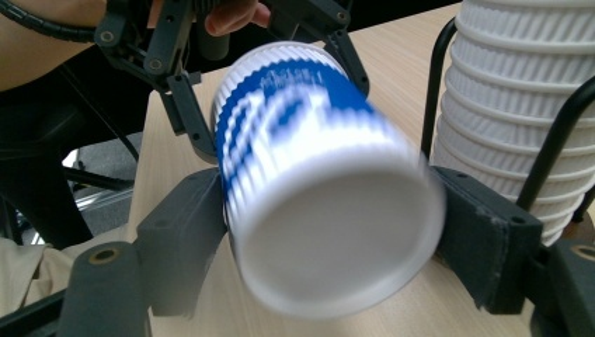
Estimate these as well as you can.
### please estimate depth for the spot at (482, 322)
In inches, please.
6.5 in

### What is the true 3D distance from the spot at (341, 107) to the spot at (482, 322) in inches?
6.1 in

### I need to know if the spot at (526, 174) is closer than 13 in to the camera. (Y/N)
Y

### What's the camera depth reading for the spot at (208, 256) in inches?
3.0 in

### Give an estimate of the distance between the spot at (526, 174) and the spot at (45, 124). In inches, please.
18.2 in

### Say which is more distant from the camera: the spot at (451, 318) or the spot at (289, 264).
the spot at (451, 318)

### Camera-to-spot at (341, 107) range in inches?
3.6 in

